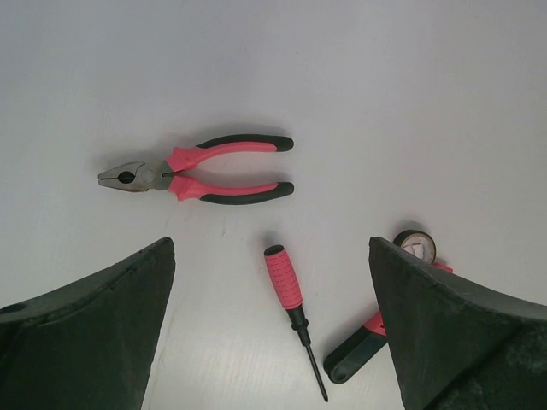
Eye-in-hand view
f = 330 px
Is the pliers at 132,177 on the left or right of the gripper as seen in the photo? left
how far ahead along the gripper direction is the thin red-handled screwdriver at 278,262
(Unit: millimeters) 64 millimeters
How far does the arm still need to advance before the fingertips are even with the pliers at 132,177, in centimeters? 11.0 centimeters
